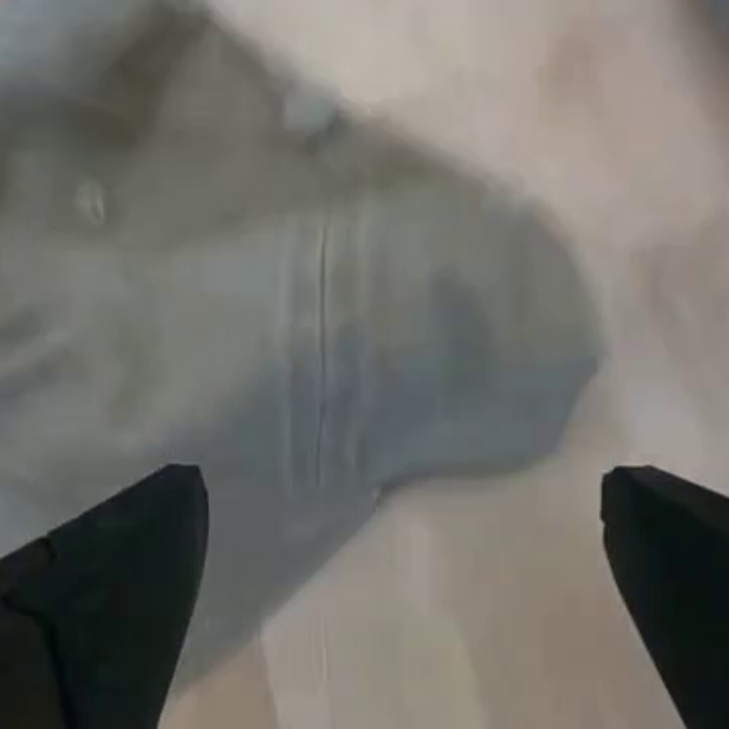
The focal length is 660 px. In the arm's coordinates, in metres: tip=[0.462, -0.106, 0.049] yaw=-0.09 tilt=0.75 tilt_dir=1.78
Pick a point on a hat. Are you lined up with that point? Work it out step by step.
Hat: pixel (191, 280)
Where the gripper would land if lowered vertically: (443, 520)
Error right in the image ≈ -0.042 m
Error up in the image ≈ 0.043 m
Image right, in the arm's axes = (cos(yaw), sin(yaw)) = (cos(-0.09), sin(-0.09)) = (0.996, -0.090)
Image up, in the arm's axes = (-sin(yaw), cos(yaw)) = (0.090, 0.996)
Move = error right × image right + error up × image up = -0.042 × (0.996, -0.090) + 0.043 × (0.090, 0.996) = (-0.038, 0.047) m
Goal = tip + move = (0.462, -0.106) + (-0.038, 0.047) = (0.424, -0.059) m
Distance to move = √((-0.038)² + 0.047²) = 0.060 m
Lined up (within 0.02 m)? 0.060 ≥ 0.02, so no
